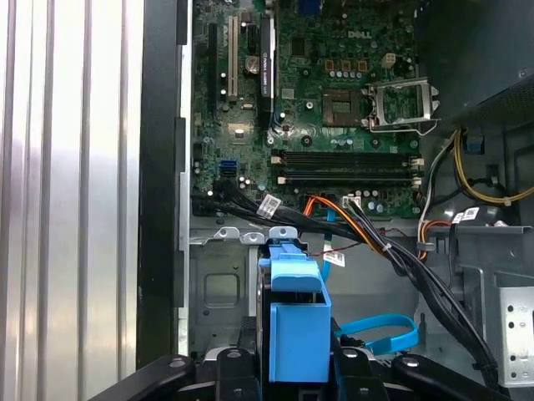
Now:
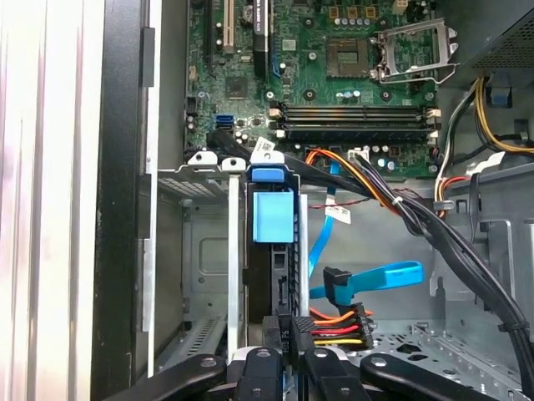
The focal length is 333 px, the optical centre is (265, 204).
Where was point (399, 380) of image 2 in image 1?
on the gripper
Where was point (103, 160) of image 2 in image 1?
[143, 241]
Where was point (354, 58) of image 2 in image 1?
[347, 107]
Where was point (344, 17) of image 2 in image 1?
[338, 70]
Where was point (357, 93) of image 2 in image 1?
[350, 142]
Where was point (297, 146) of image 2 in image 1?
[296, 191]
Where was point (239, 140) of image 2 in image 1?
[242, 185]
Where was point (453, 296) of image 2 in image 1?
[433, 329]
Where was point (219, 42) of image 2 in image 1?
[223, 91]
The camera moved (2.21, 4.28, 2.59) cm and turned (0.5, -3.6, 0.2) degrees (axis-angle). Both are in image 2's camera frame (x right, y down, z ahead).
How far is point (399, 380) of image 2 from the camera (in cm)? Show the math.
Same point in image 1: it moves with the camera, so can't triangulate
Depth by eye: about 9.9 cm
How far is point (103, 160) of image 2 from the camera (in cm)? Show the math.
Same point in image 1: (143, 241)
Lens distortion: small
Corrected for the turn = (143, 241) rotated by (-0.5, 3.6, -0.2) degrees = (166, 244)
Parallax in y = 244 - 160 = 84 px
Pixels from centre = 244 - 204 = 40 px
Depth = (focal length * move down - pixels from centre * move ahead) / parallax = (333 * 4.28 - 40 * 2.59) / 84 = (1425.24 - 103.6) / 84 = 1321.64 / 84 = 15.7 cm
